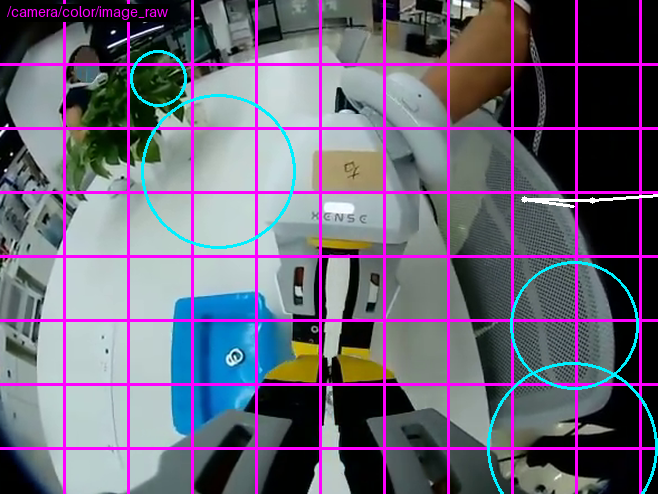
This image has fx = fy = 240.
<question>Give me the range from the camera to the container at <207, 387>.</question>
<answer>0.230 meters</answer>
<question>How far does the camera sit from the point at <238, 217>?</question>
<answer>0.372 meters</answer>
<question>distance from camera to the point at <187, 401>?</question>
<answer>0.196 meters</answer>
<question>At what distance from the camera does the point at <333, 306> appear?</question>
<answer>0.281 meters</answer>
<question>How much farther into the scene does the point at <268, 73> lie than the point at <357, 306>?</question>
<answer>0.684 meters</answer>
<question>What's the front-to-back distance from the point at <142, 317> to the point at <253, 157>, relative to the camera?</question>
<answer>0.172 meters</answer>
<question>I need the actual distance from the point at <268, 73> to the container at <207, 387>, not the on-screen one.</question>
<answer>1.153 meters</answer>
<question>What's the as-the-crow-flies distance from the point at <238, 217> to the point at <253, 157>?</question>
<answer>0.168 meters</answer>
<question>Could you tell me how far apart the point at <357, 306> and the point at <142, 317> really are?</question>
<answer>0.360 meters</answer>
